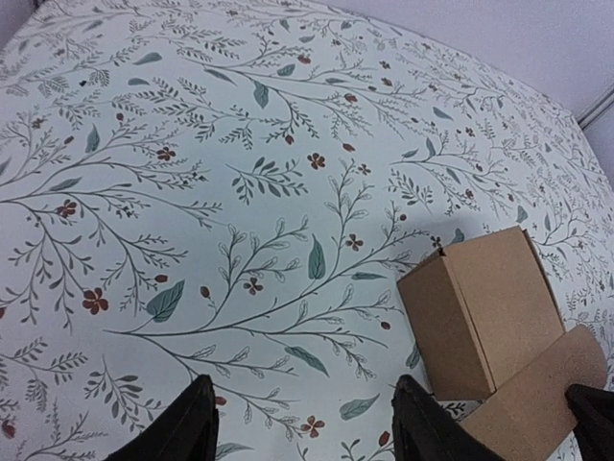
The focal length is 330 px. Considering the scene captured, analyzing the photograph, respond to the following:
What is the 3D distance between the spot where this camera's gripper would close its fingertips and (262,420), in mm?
115

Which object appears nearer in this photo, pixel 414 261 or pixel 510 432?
pixel 510 432

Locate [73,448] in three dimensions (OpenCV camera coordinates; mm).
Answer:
(-144, 139, 136)

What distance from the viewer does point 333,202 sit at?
26.7cm

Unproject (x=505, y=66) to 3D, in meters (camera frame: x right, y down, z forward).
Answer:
(0.406, -0.321, 0.523)

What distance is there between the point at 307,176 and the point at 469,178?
19.5 cm

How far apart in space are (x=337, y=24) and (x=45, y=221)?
43.2 cm

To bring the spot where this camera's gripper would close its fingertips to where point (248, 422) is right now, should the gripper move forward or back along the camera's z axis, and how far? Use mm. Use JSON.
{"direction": "forward", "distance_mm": 85}

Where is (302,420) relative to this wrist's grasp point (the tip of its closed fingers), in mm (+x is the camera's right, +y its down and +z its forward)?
(-1, 73, 94)

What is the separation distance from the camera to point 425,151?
1.083 ft

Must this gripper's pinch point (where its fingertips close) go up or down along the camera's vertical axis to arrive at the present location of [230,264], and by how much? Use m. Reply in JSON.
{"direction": "up", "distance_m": 0.026}

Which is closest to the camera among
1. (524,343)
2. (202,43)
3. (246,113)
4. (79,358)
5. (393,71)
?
(79,358)

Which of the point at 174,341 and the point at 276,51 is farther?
the point at 276,51

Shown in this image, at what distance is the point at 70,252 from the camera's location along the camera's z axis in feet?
0.621

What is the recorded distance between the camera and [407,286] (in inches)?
9.33

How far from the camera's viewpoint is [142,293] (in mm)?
195

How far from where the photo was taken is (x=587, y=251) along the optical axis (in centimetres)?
36.4

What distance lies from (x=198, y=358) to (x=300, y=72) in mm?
297

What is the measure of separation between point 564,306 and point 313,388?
32.3 cm

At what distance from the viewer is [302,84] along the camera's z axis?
324 mm

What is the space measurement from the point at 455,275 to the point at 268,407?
14.8 cm

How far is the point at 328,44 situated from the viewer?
0.375 metres

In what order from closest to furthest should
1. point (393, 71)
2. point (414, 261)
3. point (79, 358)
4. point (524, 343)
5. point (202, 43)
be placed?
point (79, 358)
point (524, 343)
point (414, 261)
point (202, 43)
point (393, 71)

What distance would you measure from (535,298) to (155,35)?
1.501ft

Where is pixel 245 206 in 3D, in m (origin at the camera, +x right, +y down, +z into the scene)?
(-0.045, -0.015, 0.244)

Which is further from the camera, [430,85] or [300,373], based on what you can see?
[430,85]

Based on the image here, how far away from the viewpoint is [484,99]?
43.9 cm
